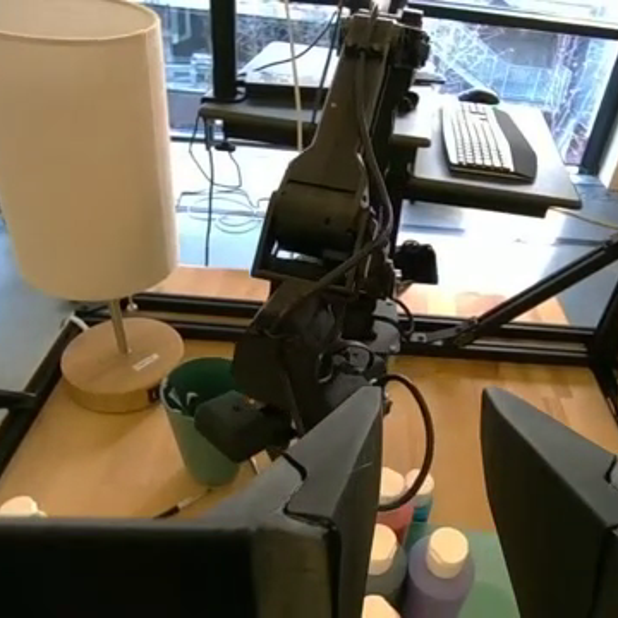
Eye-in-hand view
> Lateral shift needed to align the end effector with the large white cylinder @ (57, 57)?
Left: 24.6 centimeters.
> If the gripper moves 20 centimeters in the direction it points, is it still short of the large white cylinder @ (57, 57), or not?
Yes.
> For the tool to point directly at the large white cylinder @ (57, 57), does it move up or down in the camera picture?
Up.
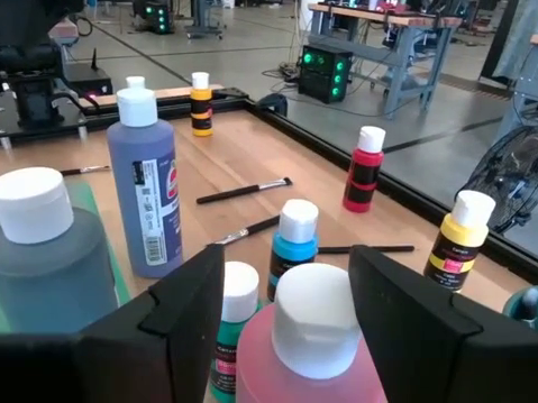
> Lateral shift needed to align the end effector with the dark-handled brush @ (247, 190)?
Left: 2.3 centimeters.
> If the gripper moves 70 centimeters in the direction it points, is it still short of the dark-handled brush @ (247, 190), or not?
No.
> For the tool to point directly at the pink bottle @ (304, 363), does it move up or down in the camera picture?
Down.
